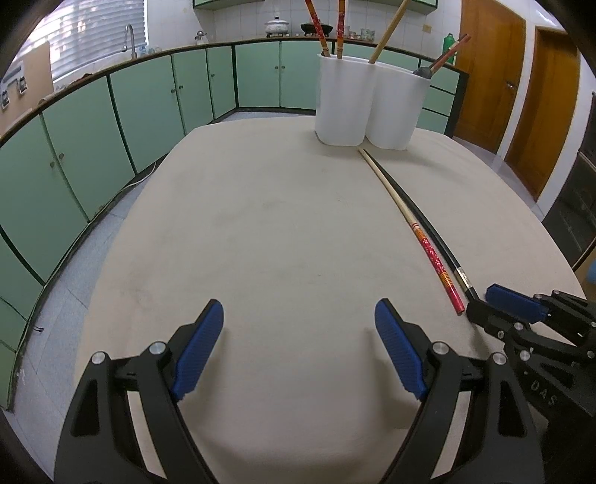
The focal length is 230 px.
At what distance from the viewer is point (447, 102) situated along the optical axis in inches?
55.17

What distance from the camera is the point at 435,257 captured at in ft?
0.532

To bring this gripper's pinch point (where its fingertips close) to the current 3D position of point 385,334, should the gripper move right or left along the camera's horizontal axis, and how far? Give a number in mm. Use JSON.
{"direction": "right", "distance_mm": 42}

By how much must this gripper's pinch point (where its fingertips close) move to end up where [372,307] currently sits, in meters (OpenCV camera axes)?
(0.048, 0.006, 0.009)

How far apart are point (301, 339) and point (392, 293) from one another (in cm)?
6.9

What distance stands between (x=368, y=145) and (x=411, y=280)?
0.226 meters

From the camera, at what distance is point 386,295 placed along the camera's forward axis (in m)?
0.145

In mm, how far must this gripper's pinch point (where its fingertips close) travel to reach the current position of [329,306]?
22

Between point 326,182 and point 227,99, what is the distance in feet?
7.060

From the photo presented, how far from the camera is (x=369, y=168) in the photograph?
253 millimetres

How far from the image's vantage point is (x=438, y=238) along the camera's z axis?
0.581ft

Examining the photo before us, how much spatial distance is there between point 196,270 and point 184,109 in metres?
1.678

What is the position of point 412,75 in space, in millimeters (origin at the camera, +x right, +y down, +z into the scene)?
(139, -209, 200)

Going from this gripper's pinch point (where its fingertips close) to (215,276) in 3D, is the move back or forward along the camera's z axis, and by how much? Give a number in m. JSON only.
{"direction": "forward", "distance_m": 0.022}

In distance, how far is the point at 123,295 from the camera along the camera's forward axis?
0.445ft

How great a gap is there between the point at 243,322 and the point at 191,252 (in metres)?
0.074

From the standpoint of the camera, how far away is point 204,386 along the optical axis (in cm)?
10.3

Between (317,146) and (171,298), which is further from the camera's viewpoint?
(317,146)

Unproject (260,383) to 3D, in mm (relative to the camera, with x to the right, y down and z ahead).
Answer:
(-21, 76, 107)

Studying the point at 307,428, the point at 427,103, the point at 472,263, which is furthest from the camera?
the point at 427,103

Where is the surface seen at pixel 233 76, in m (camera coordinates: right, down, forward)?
(-0.646, -1.639, 1.725)

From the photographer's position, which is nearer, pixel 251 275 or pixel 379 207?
pixel 251 275

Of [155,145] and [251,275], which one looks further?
[155,145]

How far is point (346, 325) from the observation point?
0.131 metres

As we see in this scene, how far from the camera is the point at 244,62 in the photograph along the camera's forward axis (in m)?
1.619

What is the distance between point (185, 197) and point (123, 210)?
1.136 m

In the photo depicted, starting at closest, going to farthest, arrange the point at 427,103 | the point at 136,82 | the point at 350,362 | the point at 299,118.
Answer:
the point at 350,362 < the point at 299,118 < the point at 136,82 < the point at 427,103
